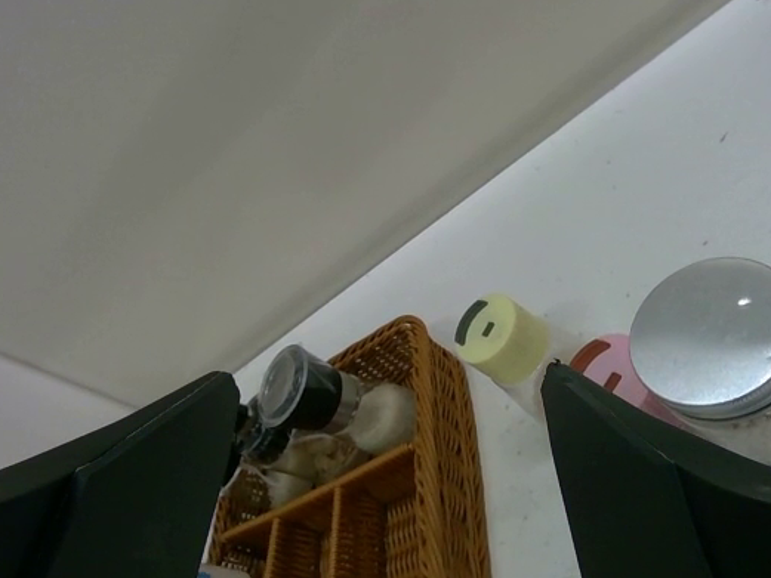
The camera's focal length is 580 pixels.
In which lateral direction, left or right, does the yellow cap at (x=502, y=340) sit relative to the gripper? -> right
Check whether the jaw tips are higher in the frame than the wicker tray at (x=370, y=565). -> yes
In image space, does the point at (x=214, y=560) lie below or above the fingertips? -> below
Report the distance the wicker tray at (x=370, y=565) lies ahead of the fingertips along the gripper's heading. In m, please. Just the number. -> 0.051
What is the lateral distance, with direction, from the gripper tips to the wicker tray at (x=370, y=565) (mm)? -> left 23
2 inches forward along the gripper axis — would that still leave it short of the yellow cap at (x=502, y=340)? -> yes
